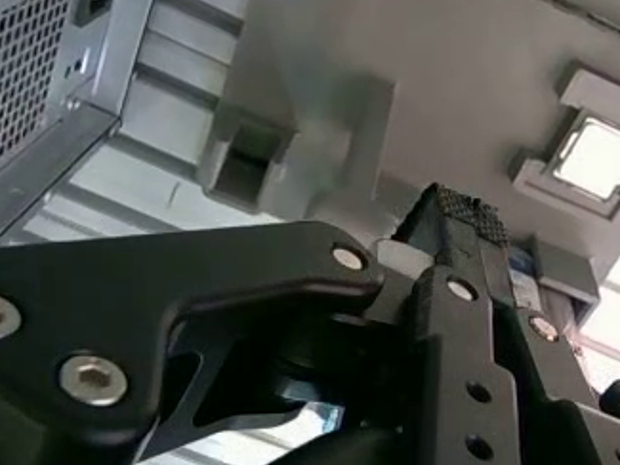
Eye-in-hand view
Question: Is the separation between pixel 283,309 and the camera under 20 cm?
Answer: Yes

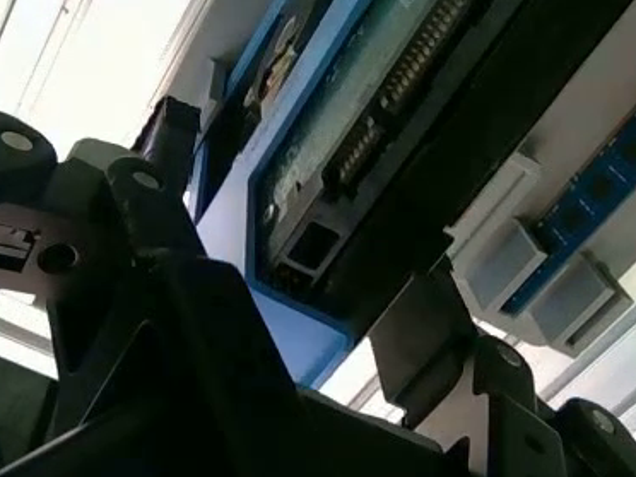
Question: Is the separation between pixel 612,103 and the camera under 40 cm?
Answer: Yes

